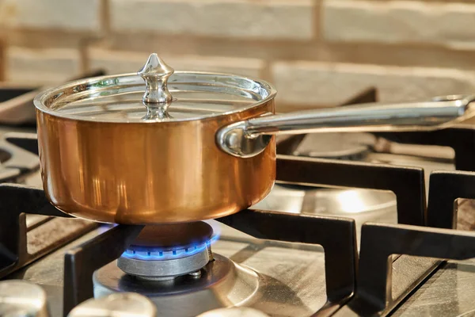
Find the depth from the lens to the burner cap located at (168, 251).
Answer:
78.7 cm
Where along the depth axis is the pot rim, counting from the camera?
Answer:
90.0 cm
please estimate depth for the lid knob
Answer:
81.7 cm
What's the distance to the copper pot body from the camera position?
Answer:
74.3 cm
